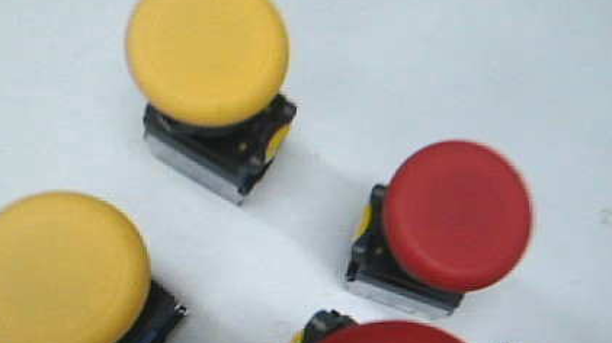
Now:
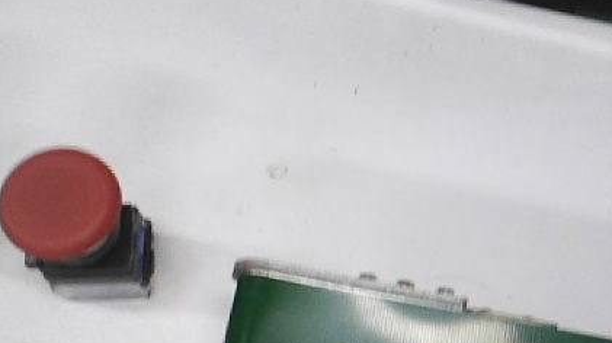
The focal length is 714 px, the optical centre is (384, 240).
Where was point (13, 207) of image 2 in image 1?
[413, 203]
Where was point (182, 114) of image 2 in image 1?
[525, 109]
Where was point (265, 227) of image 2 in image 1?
[581, 282]
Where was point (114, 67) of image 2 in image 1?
[465, 25]
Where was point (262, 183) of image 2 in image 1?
[592, 227]
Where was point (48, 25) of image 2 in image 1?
out of view
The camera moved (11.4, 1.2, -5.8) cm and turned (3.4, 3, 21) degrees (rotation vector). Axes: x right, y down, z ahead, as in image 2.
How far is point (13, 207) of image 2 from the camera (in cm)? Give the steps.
Same point in image 1: (413, 203)
Lens distortion: small
Without the rotation = (413, 203) rotated by (-3.4, -3, -21) degrees = (369, 243)
Shift in x = 369 - 13 = 356 px
Pixels from centre = 369 - 384 = -15 px
Depth = (focal length · move right - pixels from centre · move ahead) / shift = (714 · 11.4 - (-15) · (-5.8)) / 356 = (8139.6 - 87) / 356 = 8052.6 / 356 = 22.6 cm
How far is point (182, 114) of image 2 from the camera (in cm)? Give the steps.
Same point in image 1: (525, 109)
Lens distortion: small
Without the rotation = (525, 109) rotated by (-3.4, -3, -21) degrees = (439, 118)
Shift in x = 439 - 182 = 257 px
Pixels from centre = 439 - 384 = 55 px
Depth = (focal length · move right - pixels from centre · move ahead) / shift = (714 · 11.4 - 55 · (-5.8)) / 257 = (8139.6 - (-319)) / 257 = 8458.6 / 257 = 32.9 cm
